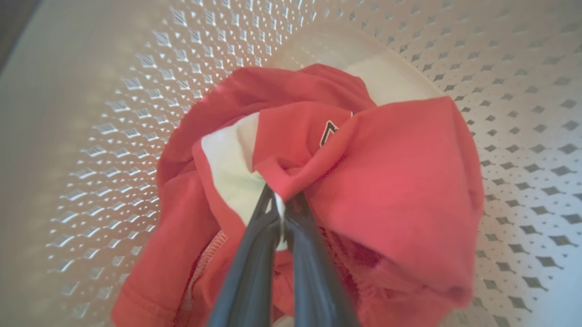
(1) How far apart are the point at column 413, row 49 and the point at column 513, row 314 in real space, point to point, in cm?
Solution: 16.5 centimetres
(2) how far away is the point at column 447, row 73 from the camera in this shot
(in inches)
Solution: 5.9 inches
